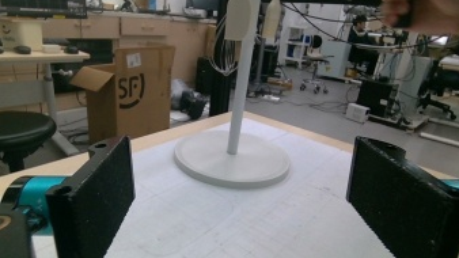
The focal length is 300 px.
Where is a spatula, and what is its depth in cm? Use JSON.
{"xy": [238, 12], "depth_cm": 42.2}
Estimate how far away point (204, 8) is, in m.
3.631
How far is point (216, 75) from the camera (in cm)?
155.4
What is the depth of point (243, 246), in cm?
33.4
